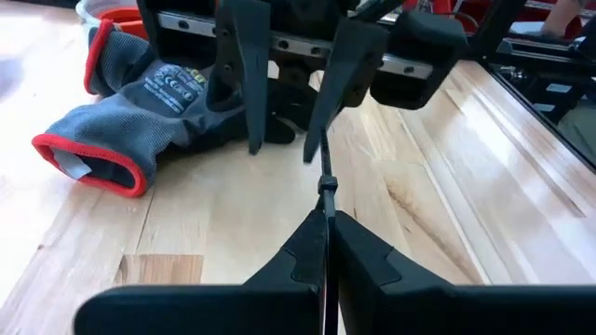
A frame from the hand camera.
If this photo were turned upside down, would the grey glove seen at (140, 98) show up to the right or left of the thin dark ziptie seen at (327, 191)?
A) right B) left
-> A) right
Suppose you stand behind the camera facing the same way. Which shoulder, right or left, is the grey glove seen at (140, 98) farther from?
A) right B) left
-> A) right
